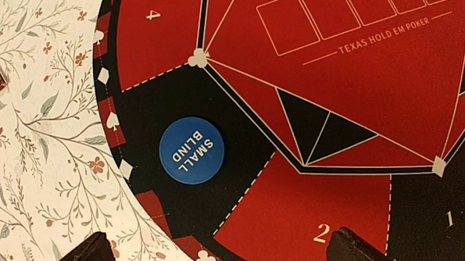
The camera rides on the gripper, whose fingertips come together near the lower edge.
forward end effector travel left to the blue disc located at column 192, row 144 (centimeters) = 10
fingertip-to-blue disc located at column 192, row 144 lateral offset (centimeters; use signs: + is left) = +2
